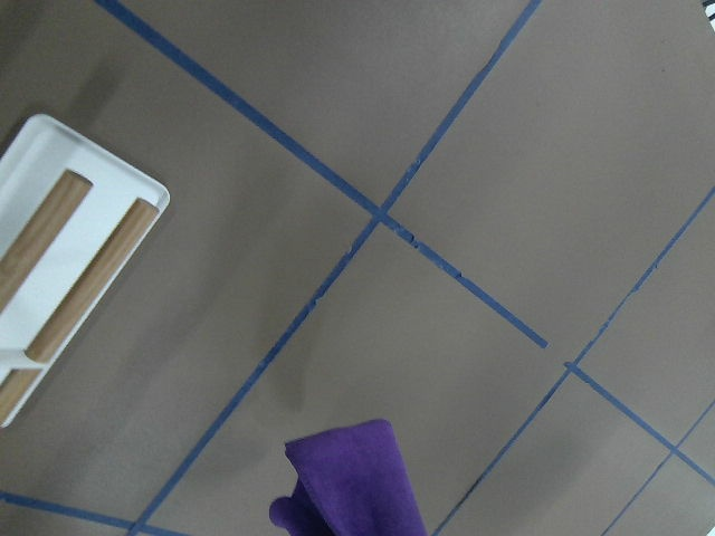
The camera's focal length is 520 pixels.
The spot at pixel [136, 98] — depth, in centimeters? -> 37.9 centimeters
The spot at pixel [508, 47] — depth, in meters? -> 0.490 meters
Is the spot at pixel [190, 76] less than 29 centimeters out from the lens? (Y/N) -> N
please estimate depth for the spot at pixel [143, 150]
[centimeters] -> 39.3 centimeters
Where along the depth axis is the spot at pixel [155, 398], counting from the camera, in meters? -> 0.475 meters
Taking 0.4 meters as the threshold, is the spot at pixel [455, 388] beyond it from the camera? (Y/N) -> Y
